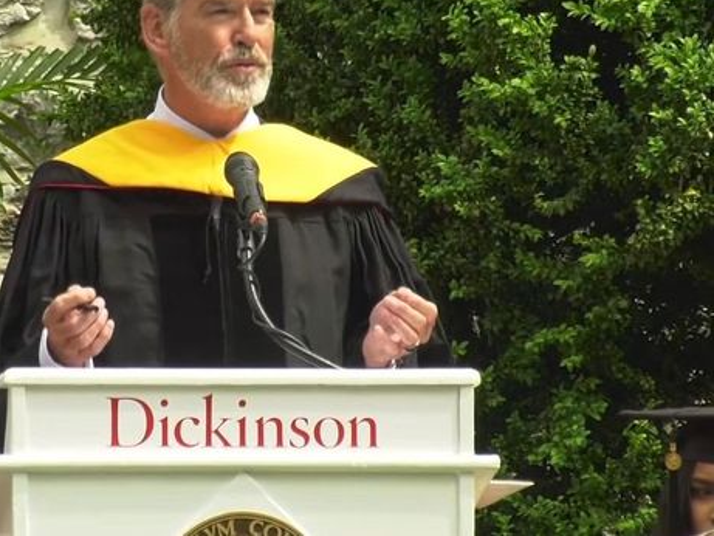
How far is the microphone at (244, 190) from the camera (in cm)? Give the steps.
Edge pixels: (238, 151), (251, 226)
True size across the view ≈ 12.4 cm
Size in pixels = √((251 - 238)² + (226 - 151)²) = 76 px
Focal length ≈ 5580 px
Distance = focal length × true size / size in pixels = 5580 × 12.4 / 76 = 910.4 cm
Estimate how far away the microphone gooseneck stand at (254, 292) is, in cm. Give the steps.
Edge pixels: (240, 226), (313, 366)
True size across the view ≈ 25.0 cm
Size in pixels = √((313 - 240)² + (366 - 226)²) = 158 px
Distance = focal length × true size / size in pixels = 5580 × 25.0 / 158 = 882.9 cm
